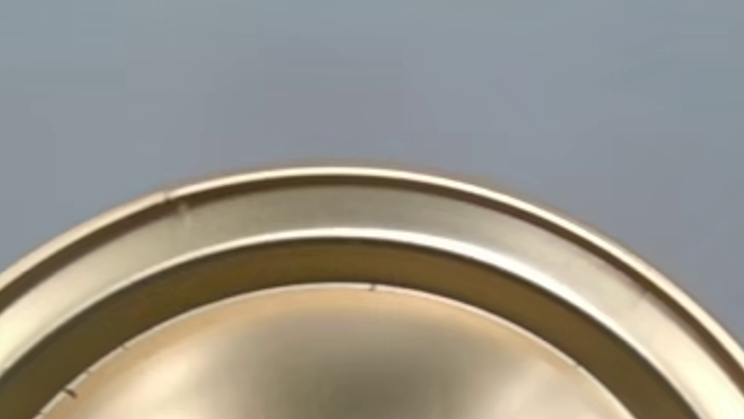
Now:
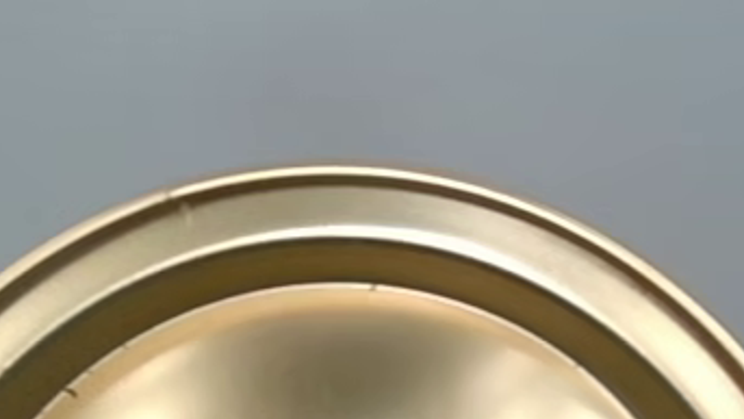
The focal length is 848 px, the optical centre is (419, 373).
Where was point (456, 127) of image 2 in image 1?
[448, 62]
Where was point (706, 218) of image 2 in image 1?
[720, 179]
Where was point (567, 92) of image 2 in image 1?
[576, 27]
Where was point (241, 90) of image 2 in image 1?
[202, 6]
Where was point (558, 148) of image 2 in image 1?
[562, 92]
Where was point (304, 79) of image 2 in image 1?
out of view
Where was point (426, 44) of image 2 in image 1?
out of view
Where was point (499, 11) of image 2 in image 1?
out of view
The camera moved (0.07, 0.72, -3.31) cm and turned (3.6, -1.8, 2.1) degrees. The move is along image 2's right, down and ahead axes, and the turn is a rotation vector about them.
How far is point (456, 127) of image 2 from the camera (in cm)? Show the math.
In image 1: (448, 62)
Lens distortion: small
Without the rotation = (448, 62) rotated by (-3.6, 1.8, -2.1) degrees = (464, 119)
Shift in x = 464 - 456 = 8 px, too small to triangulate
Estimated depth: about 30.6 cm
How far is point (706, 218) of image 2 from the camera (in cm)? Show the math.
In image 1: (720, 179)
Lens distortion: small
Without the rotation = (720, 179) rotated by (-3.6, 1.8, -2.1) degrees = (740, 221)
Shift in x = 740 - 706 = 34 px
Pixels from centre = 740 - 419 = 321 px
Depth = (focal length * move right - pixels from centre * move ahead) / shift = (848 * 0.07 - 321 * (-3.31)) / 34 = (59.36 - (-1062.51)) / 34 = 1121.87 / 34 = 33.0 cm
